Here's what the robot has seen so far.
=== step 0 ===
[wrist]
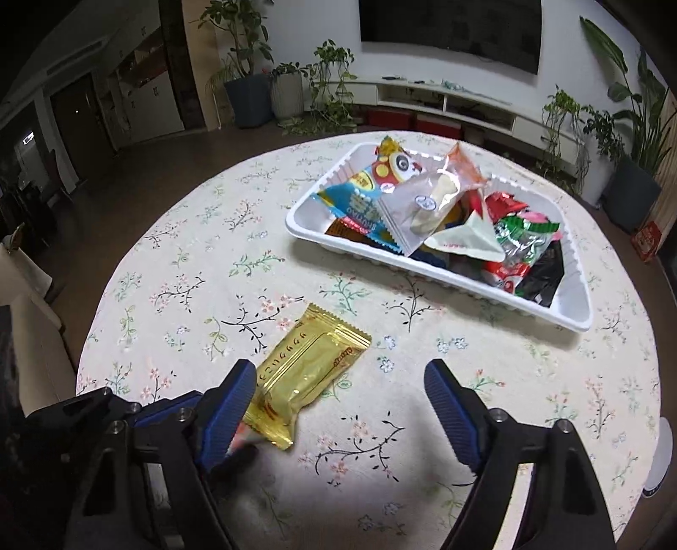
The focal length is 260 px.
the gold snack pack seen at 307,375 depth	13.9 centimeters
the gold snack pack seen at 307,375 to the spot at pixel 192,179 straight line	184.6 centimeters
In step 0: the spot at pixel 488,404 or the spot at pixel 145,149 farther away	The spot at pixel 145,149
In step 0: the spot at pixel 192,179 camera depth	145.6 centimeters
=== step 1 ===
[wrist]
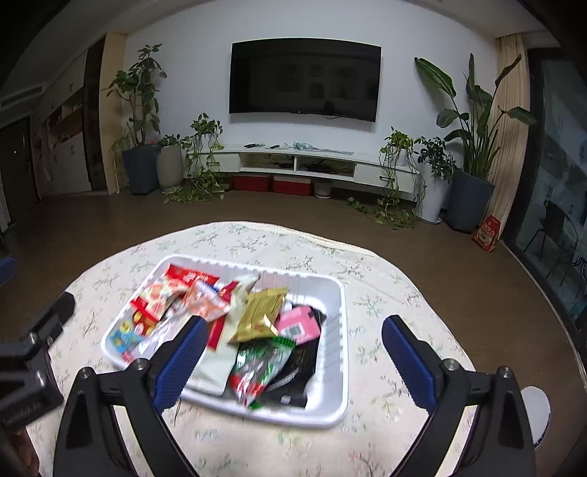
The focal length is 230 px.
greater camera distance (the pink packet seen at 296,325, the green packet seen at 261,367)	The pink packet
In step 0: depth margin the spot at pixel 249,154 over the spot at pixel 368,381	141.7 centimeters
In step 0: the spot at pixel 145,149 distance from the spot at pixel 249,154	234.4 centimeters
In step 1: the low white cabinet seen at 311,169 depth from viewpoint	183.2 centimeters
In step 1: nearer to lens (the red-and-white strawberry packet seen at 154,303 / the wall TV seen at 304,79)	The red-and-white strawberry packet
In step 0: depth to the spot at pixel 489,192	25.9 centimeters
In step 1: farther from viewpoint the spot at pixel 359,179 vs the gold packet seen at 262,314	The spot at pixel 359,179
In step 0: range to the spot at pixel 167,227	26.4 centimeters
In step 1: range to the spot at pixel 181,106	170.8 centimeters
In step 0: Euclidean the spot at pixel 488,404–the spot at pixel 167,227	36.8 centimeters
